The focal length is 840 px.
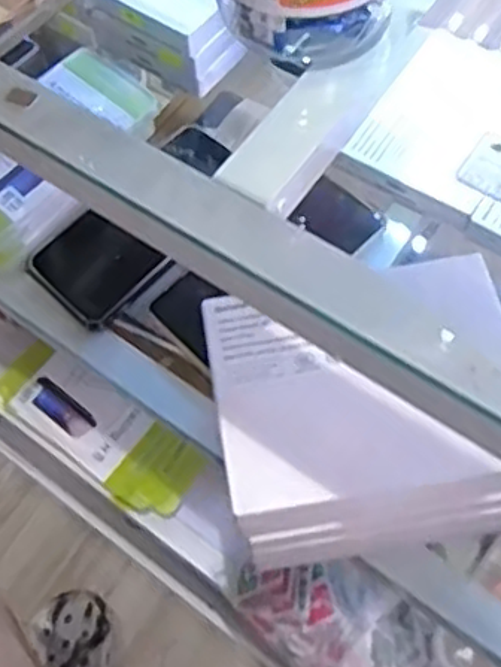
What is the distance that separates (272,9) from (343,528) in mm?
261

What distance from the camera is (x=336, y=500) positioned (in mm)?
399

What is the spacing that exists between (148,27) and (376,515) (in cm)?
38.2

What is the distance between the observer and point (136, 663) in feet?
3.269

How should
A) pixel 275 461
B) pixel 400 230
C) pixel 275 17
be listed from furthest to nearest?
pixel 400 230 > pixel 275 461 > pixel 275 17

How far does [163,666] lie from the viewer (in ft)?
3.273

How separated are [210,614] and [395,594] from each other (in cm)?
41.7

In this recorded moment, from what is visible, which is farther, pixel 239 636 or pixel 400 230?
pixel 239 636

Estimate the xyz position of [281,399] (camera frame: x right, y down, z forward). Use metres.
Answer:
(0.014, 0.029, 0.418)

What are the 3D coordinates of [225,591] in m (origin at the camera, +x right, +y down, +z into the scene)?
(-0.021, 0.199, 0.725)

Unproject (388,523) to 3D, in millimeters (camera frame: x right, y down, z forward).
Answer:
(67, 90, 444)

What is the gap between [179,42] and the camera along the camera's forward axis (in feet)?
1.947

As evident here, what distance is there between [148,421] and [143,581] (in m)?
0.353

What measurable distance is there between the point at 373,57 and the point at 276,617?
48.2 centimetres

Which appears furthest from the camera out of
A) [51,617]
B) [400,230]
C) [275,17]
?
[51,617]

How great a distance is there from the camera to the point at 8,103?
33.0 cm

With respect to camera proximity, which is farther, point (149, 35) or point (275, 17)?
point (149, 35)

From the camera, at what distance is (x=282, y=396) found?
0.418 meters

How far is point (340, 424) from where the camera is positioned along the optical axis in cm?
40.9

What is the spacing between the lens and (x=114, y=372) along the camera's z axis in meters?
0.539

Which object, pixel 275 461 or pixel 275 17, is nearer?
pixel 275 17

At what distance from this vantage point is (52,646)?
0.952 m

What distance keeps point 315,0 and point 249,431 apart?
20.5cm
